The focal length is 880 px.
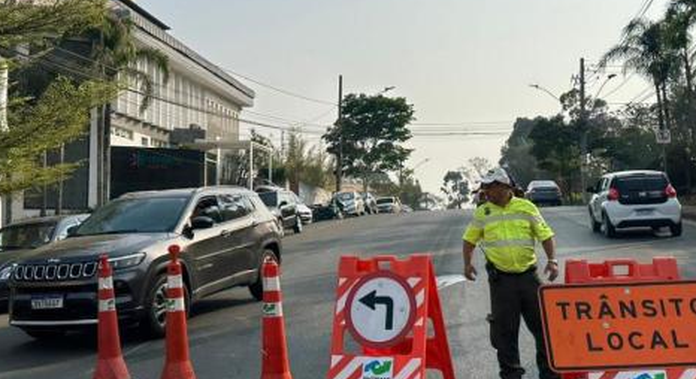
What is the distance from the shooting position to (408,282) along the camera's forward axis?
5.90 metres

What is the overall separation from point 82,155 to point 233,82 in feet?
65.7

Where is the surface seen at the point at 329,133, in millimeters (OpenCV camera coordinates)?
(-1478, -4467, 69729)

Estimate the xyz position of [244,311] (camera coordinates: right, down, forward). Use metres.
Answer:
(-1.33, 1.56, 11.39)

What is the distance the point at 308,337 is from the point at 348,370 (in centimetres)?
341

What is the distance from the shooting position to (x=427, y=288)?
5.93 meters

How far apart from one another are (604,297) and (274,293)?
2365 mm

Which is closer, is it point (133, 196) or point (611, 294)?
point (611, 294)

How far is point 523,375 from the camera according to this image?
675cm

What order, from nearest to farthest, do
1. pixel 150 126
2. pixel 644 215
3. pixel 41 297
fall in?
pixel 41 297 → pixel 644 215 → pixel 150 126

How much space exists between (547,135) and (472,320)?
5981 centimetres

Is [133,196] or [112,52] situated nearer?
[133,196]

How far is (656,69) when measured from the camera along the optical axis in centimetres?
4358

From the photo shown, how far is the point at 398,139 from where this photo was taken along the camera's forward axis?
7206 centimetres

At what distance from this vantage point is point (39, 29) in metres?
19.5

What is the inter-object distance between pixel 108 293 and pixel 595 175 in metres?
59.3

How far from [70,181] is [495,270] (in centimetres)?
3292

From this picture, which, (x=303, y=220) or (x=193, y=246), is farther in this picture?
(x=303, y=220)

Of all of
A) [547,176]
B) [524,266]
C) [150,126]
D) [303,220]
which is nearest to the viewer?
[524,266]

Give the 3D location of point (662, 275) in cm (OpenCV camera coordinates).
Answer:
(198, 54, 551)

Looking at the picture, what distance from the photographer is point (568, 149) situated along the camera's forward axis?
66.9 meters

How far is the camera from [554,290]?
5.24 metres

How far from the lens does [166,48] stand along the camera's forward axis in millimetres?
41273
